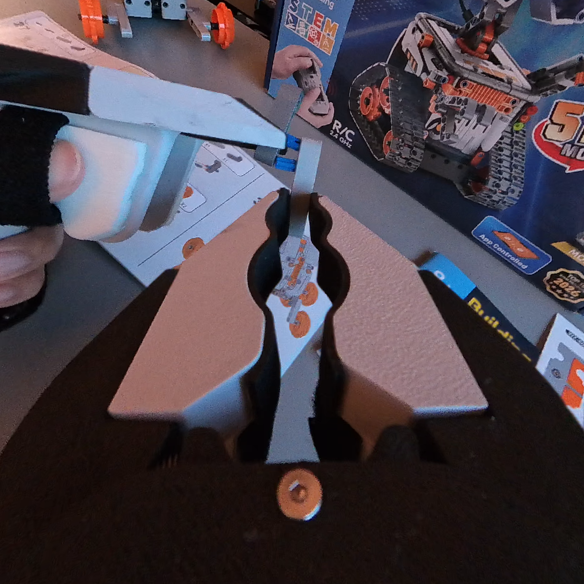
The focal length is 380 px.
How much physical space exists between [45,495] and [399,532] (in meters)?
0.048

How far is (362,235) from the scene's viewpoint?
106 mm

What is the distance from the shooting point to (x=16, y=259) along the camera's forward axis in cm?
15.1

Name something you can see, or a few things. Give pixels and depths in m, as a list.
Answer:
- large dark-blue kit box [541,67]: 0.189 m
- thin grey beam [306,166]: 0.139 m

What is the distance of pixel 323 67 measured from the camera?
274 mm

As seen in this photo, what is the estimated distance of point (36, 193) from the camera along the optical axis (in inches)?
4.61

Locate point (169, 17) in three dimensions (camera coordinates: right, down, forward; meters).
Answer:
(-0.120, -0.271, 0.338)

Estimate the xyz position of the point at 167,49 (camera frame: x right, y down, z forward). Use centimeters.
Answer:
(-11.7, -23.2, 33.1)

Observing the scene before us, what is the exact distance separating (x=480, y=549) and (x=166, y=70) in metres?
0.376

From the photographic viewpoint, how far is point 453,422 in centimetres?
6.6

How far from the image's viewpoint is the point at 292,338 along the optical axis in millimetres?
228

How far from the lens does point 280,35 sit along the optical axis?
0.920 ft

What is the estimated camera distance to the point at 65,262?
8.64 inches
